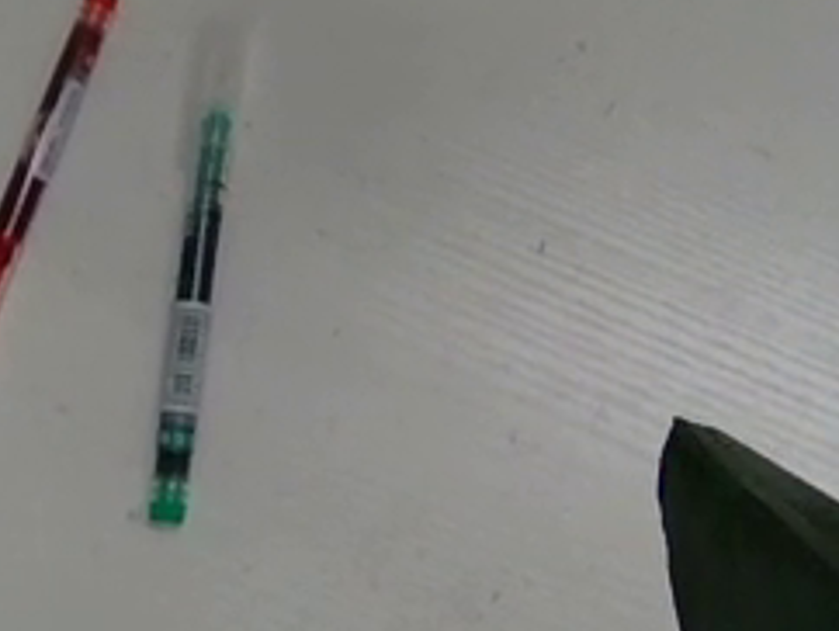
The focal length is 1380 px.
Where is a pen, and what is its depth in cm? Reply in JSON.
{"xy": [223, 43], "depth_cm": 38.8}
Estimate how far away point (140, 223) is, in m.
0.378
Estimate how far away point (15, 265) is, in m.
0.375
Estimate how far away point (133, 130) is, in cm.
38.4
